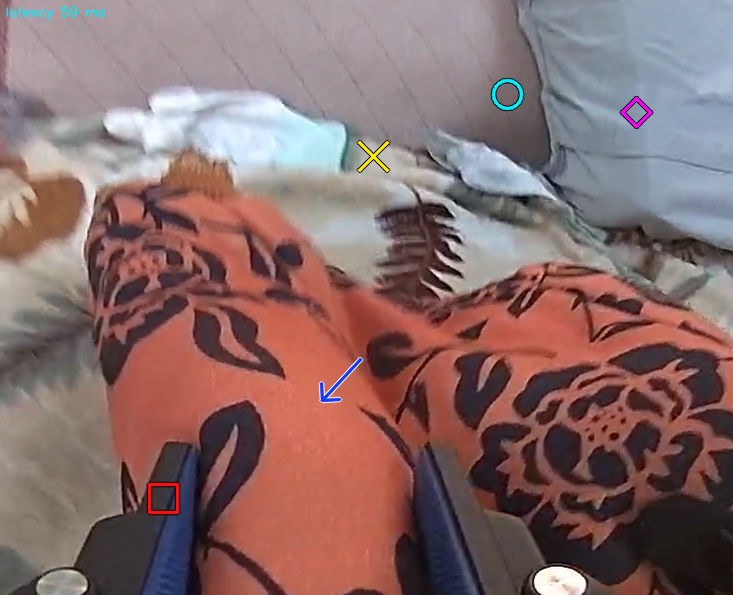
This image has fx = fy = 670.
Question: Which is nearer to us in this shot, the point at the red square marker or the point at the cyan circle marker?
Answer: the point at the red square marker

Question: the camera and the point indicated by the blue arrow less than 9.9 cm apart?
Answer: no

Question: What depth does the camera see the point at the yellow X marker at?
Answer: 50.9 cm

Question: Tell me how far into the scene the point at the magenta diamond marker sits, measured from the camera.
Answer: 45.8 cm

